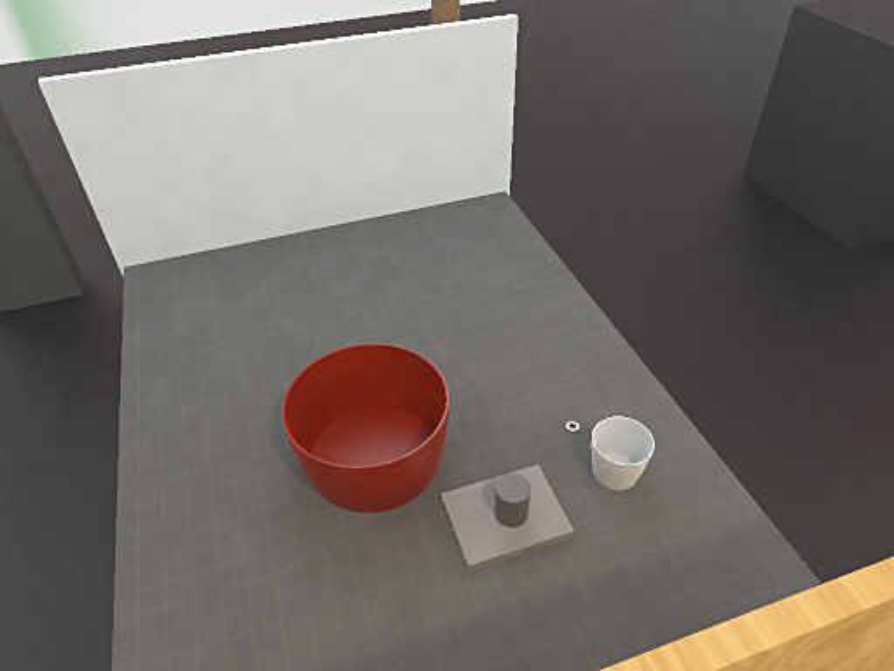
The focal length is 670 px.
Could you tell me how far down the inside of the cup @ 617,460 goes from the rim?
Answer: 7.6 centimeters
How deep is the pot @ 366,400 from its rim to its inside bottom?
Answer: 13.3 centimeters
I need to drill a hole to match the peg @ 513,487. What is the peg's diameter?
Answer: 5.0 centimeters
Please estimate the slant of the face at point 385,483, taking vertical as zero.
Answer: 5 degrees
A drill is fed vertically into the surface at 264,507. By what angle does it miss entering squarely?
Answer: 0 degrees
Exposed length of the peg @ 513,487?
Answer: 6.3 centimeters
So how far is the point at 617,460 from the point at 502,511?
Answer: 23.3 centimeters
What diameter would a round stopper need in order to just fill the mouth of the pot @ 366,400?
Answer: 24.2 centimeters
